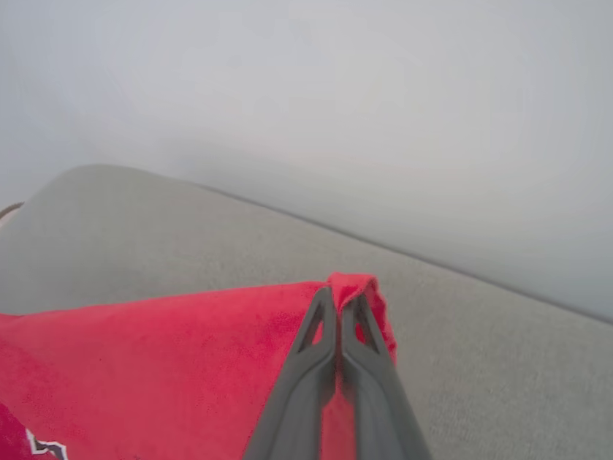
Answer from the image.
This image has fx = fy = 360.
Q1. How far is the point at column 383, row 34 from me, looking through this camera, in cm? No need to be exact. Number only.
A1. 33

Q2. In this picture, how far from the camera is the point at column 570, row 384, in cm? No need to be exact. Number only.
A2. 29

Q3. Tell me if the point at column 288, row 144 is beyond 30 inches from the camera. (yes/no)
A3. No.

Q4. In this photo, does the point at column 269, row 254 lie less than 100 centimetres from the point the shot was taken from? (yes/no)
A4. Yes.

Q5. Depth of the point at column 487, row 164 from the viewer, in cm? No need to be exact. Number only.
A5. 39

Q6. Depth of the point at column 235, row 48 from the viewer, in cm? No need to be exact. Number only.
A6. 41

